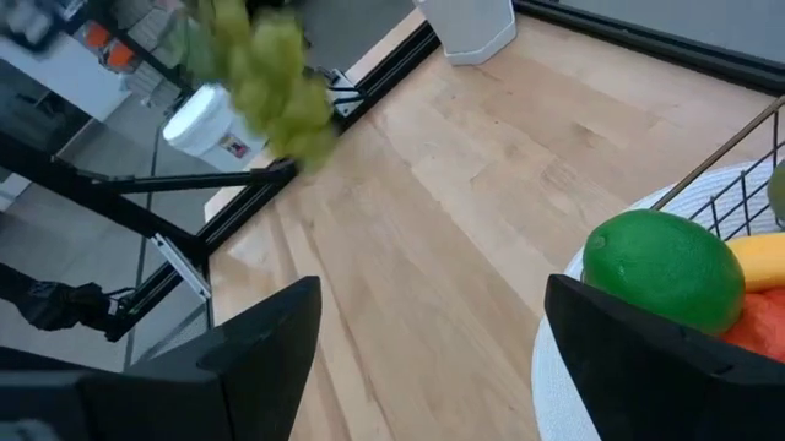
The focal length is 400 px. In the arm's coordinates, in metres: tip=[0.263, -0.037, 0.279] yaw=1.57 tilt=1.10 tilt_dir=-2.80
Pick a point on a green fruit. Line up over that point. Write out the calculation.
Green fruit: pixel (660, 263)
Where the gripper would land: (617, 434)
Gap right in the picture ≈ 0.062 m
Gap up in the picture ≈ 0.050 m
Picture right, in the arm's axes = (cos(yaw), sin(yaw)) = (cos(1.57), sin(1.57)) = (0.001, 1.000)
Picture up, in the arm's axes = (-sin(yaw), cos(yaw)) = (-1.000, 0.001)
Move = gap right × picture right + gap up × picture up = 0.062 × (0.001, 1.000) + 0.050 × (-1.000, 0.001) = (-0.050, 0.062) m
New position = tip + move = (0.263, -0.037) + (-0.050, 0.062) = (0.213, 0.025) m
Length of the move = √((-0.050)² + 0.062²) = 0.080 m
Lined up before moving (within 0.02 m)? 0.080 ≥ 0.02, so no
